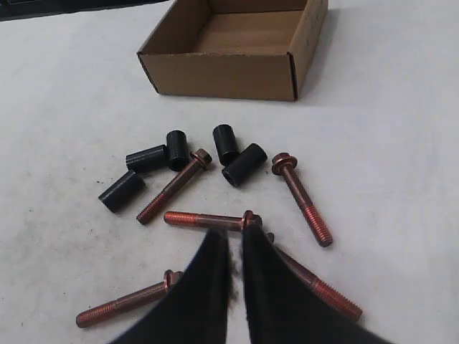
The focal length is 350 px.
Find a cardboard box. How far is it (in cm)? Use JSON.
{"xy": [219, 55], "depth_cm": 29.4}
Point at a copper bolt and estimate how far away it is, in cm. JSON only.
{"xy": [107, 311], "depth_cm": 22.2}
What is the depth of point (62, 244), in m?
0.28
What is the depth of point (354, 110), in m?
0.30
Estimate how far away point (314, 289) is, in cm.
20.2
